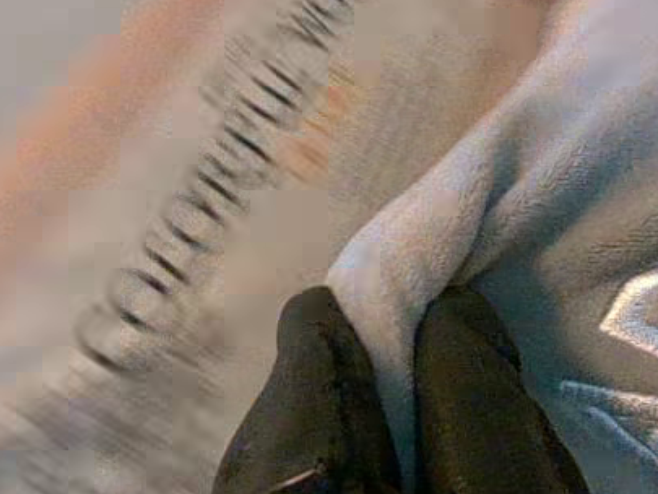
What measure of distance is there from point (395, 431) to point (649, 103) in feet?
0.21

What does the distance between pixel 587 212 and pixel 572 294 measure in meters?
0.01

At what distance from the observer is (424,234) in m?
0.09

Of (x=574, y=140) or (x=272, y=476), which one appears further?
(x=574, y=140)

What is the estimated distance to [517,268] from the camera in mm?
96

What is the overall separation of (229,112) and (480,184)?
0.65 metres

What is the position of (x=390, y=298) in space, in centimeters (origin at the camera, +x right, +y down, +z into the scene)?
(0.8, 0.6, 8.4)

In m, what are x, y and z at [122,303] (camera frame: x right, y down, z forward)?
(-0.186, 0.051, 0.594)

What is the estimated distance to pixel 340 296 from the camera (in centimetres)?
8.6

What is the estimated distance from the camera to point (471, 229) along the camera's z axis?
0.09m

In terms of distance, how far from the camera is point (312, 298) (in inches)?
3.39

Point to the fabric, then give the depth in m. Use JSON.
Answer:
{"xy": [571, 186], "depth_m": 0.097}

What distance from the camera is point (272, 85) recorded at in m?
0.74

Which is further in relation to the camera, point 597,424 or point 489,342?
point 597,424

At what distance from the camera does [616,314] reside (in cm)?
10.3

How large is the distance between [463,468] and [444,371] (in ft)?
0.04

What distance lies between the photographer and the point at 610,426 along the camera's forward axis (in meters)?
0.10
